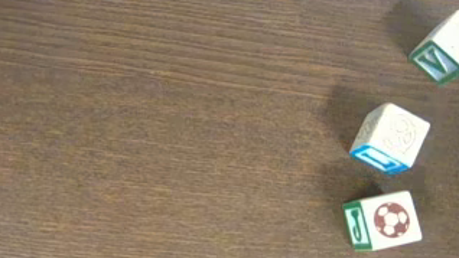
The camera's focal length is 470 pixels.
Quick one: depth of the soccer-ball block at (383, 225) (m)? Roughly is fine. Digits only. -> 0.27
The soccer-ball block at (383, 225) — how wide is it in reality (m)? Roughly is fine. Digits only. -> 0.04
